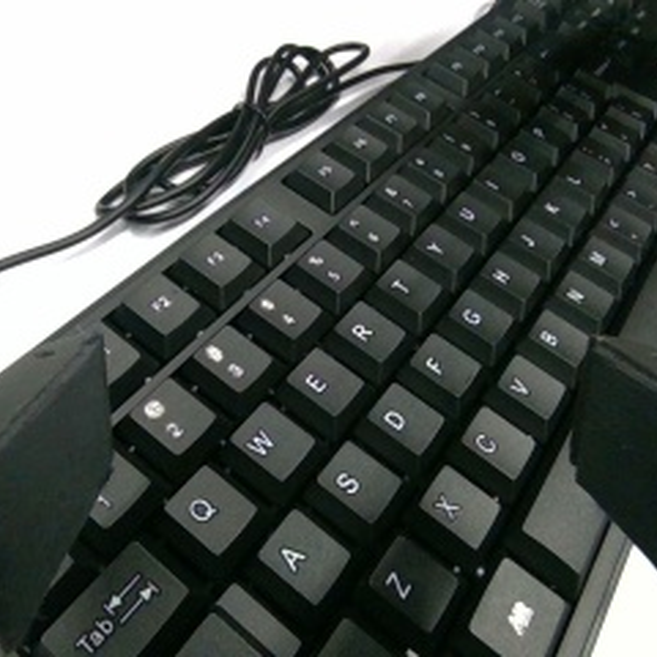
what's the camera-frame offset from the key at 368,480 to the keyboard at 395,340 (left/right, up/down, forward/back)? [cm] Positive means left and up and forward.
-1, 3, 2
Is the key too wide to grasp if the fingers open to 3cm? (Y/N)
N
